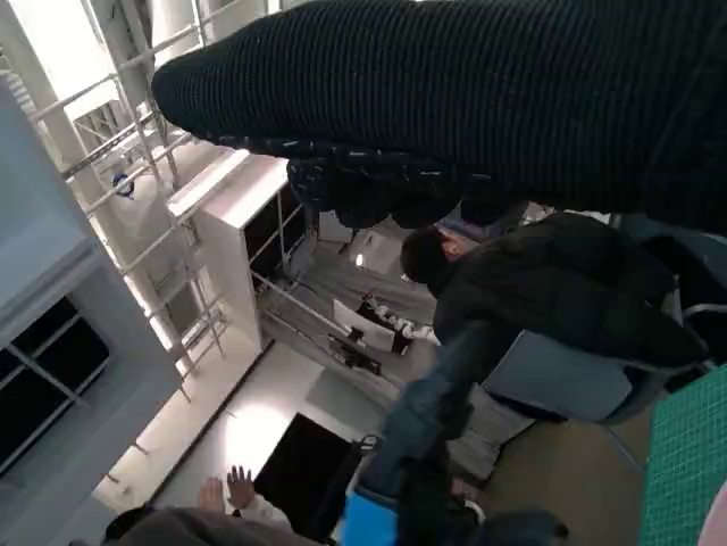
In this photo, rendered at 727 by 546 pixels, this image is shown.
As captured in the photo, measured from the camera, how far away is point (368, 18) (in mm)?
75

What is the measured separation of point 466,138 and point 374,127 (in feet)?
0.05

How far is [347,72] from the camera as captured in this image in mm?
76

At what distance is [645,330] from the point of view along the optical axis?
2.692ft

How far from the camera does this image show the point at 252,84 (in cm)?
8.4

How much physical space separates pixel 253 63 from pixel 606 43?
0.189 feet

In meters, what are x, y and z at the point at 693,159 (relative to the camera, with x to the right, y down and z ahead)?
(0.043, -0.015, 0.059)

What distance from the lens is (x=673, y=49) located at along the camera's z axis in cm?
5.7

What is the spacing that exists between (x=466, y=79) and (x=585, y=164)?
22mm

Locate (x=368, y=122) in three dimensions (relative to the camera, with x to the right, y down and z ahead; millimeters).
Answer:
(1, -26, 79)

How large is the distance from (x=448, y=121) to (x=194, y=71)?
0.05 m

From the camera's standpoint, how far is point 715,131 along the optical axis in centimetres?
5.7

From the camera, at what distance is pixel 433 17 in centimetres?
7.2

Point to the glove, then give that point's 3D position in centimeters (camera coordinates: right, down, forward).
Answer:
(511, 102), at (2.3, -2.5, 6.9)

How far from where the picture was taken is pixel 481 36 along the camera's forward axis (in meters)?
0.07
